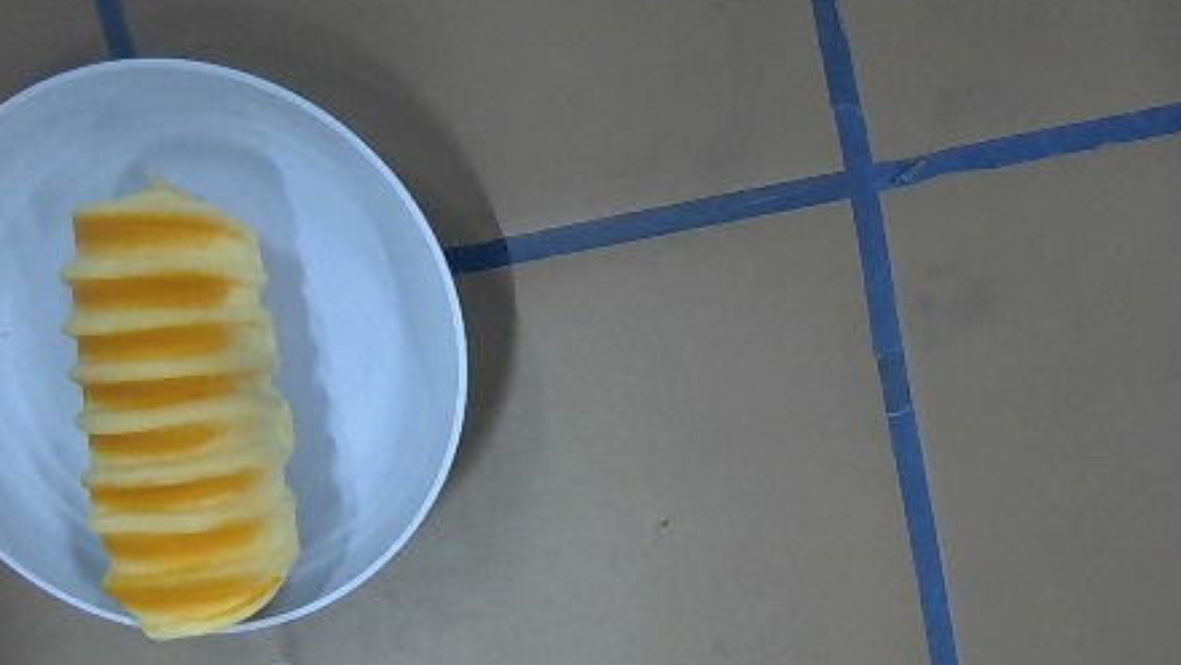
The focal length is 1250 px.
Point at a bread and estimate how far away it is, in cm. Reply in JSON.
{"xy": [189, 427], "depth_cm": 41.3}
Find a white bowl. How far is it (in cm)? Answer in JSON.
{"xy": [363, 293], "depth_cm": 44.9}
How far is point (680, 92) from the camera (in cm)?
43.5
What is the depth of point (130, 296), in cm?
40.7
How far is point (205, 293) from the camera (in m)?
0.41
